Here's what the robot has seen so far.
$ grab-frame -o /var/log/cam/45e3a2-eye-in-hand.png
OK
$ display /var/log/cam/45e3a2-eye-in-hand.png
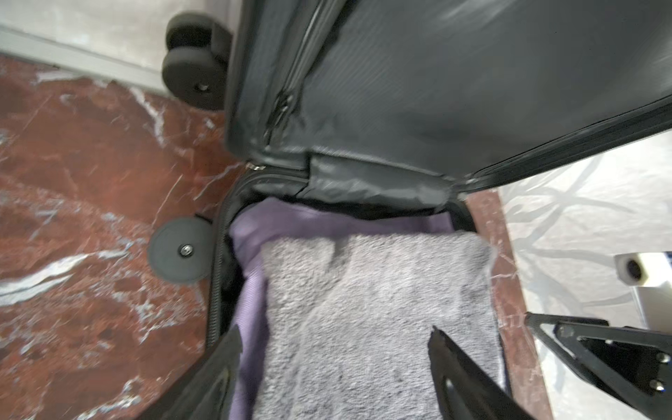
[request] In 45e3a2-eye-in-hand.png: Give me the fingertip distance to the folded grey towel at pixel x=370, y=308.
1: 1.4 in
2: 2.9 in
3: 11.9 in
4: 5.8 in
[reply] 4
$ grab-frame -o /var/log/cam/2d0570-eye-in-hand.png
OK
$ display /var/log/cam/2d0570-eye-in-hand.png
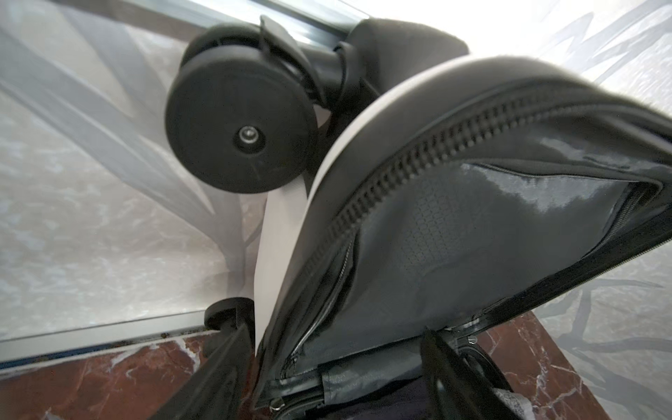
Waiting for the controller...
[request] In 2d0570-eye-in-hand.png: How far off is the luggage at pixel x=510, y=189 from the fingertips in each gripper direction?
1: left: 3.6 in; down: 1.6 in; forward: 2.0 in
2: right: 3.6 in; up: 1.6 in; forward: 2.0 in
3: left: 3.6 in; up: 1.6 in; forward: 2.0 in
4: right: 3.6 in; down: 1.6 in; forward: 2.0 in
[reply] 2
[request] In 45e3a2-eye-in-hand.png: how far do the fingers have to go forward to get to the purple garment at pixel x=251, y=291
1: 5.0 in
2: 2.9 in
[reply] 2
